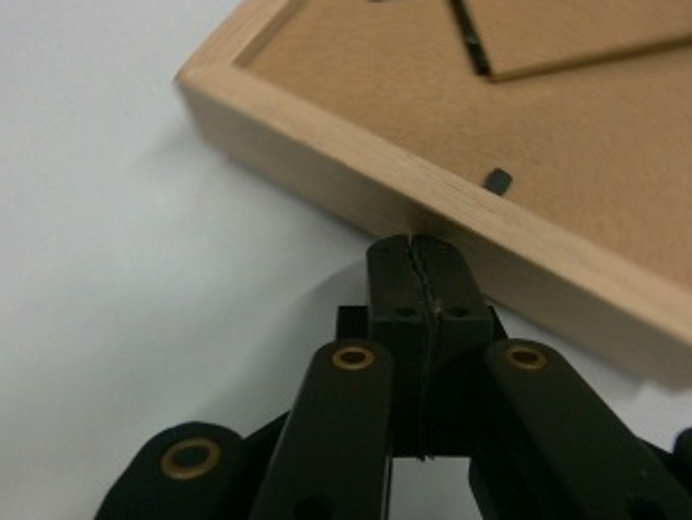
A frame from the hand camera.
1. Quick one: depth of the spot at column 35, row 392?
around 11.7 centimetres
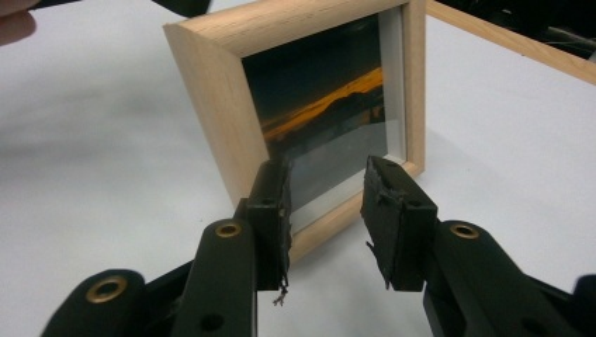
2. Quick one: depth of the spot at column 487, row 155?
around 22.8 centimetres
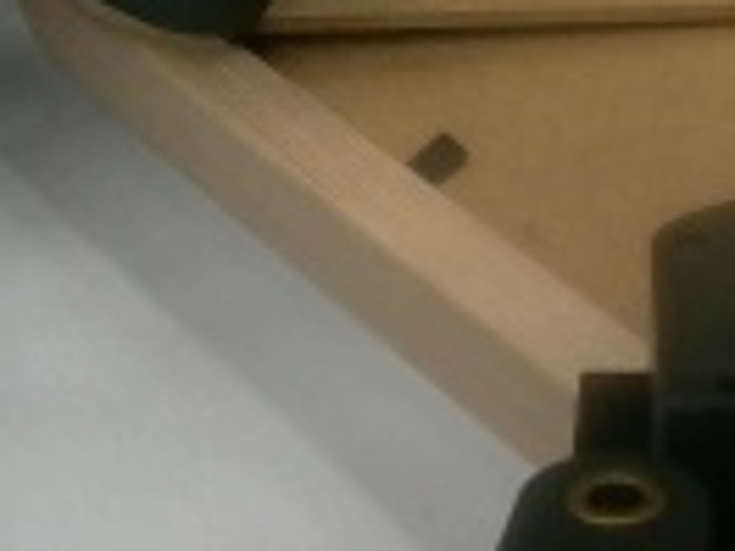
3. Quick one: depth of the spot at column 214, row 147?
around 15.1 centimetres
